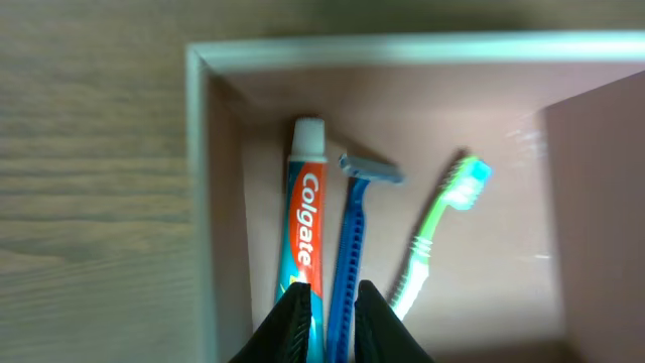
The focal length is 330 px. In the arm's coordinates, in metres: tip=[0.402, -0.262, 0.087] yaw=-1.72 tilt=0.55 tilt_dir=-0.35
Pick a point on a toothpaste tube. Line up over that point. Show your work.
Toothpaste tube: pixel (300, 260)
Where the gripper would land: (305, 259)
Error right in the picture ≈ -0.002 m
Error up in the picture ≈ 0.000 m
Picture right, in the arm's axes = (cos(yaw), sin(yaw)) = (cos(-1.72), sin(-1.72)) = (-0.149, -0.989)
Picture up, in the arm's axes = (-sin(yaw), cos(yaw)) = (0.989, -0.149)
Move = error right × picture right + error up × picture up = -0.002 × (-0.149, -0.989) + 0.000 × (0.989, -0.149) = (0.000, 0.002) m
New position = tip + move = (0.402, -0.262) + (0.000, 0.002) = (0.402, -0.260) m
Distance to move = √(0.000² + 0.002²) = 0.002 m
Lined up before moving (within 0.02 m)? 0.002 < 0.02, so yes
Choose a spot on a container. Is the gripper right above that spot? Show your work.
Container: pixel (527, 97)
Where the gripper would land: (305, 259)
Error right in the picture ≈ 0.127 m
Error up in the picture ≈ 0.091 m
Picture right, in the arm's axes = (cos(yaw), sin(yaw)) = (cos(-1.72), sin(-1.72)) = (-0.149, -0.989)
Picture up, in the arm's axes = (-sin(yaw), cos(yaw)) = (0.989, -0.149)
Move = error right × picture right + error up × picture up = 0.127 × (-0.149, -0.989) + 0.091 × (0.989, -0.149) = (0.071, -0.139) m
New position = tip + move = (0.402, -0.262) + (0.071, -0.139) = (0.473, -0.401) m
Distance to move = √(0.071² + (-0.139)²) = 0.156 m
Lined up (within 0.02 m)? 0.156 ≥ 0.02, so no
